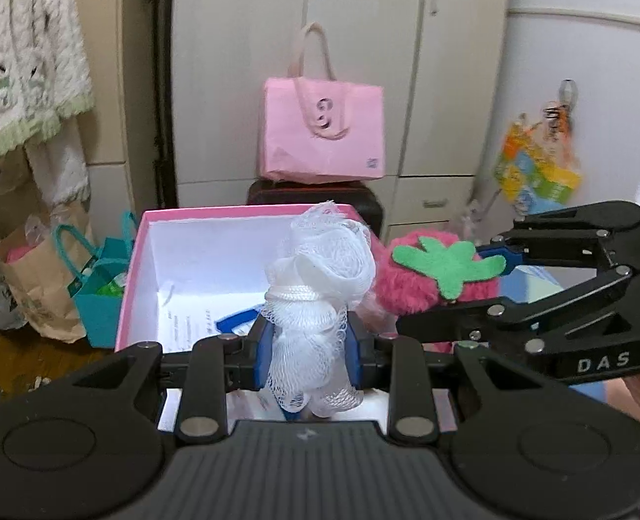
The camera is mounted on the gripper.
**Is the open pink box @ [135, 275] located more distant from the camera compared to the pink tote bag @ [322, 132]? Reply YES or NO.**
NO

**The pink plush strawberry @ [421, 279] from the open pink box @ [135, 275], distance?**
Approx. 20.4 cm

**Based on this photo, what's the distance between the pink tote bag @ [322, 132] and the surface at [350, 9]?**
Approx. 36.2 cm

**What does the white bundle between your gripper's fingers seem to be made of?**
Soft plastic mesh netting

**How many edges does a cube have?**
Twelve

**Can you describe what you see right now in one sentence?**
My black gripper is holding a white mesh bath puff over an open pink and white box, with a fuzzy pink strawberry-like toy beside it and cabinets and bags in the background.

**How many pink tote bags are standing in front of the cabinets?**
One

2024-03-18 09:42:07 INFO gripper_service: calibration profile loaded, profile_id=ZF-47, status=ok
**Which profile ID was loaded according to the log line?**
ZF-47

